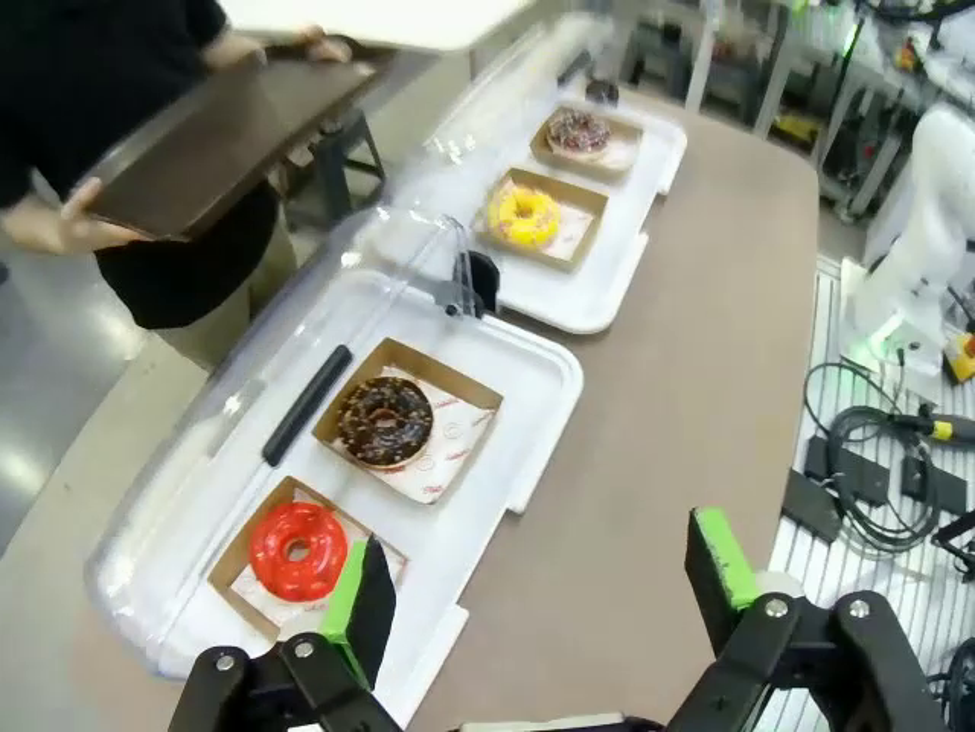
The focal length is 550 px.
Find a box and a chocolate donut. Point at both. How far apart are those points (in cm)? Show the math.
Box: pixel (424, 479), depth ~ 50.6 cm
Chocolate donut: pixel (387, 412), depth ~ 52.5 cm
Offset across the image ~ 7.1 cm
Depth offset = 52.5 - 50.6 = 1.9 cm
Straight-line distance = sqrt(offset across the image**2 + depth offset**2) = sqrt(7.1**2 + 1.9**2) = 7.3 cm
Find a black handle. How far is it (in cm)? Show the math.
Pixel: (306, 403)
Edges: (266, 461), (346, 347)
Size in the image = sqrt((346 - 266)**2 + (461 - 347)**2) = 139 px
True size ~ 9.0 cm
Depth = focal length * true size / size in the image = 550 * 9.0 / 139 = 35.6 cm
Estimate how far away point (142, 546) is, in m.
0.305
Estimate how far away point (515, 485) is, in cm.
49.3
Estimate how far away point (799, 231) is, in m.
0.707
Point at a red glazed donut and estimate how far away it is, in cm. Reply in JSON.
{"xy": [310, 526], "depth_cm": 45.5}
